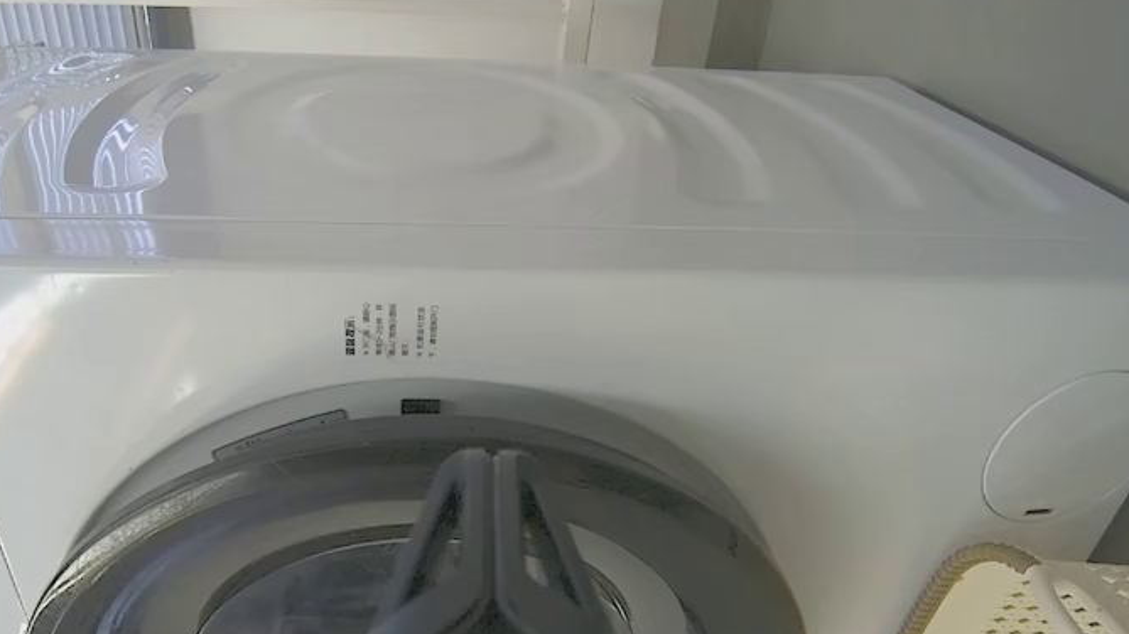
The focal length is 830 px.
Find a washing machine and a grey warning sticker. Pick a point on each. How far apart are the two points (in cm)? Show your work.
Washing machine: at (125, 314), depth ≈ 37.8 cm
Grey warning sticker: at (388, 331), depth ≈ 38.4 cm
Gap across the image ≈ 12.0 cm
Depth gap = 38.4 − 37.8 = 0.6 cm
Distance = √(gap across the image² + depth gap²) = √(12.0² + 0.6²) = 12.0 cm
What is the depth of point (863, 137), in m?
0.561
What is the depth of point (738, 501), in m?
0.441
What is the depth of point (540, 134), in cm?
53.6
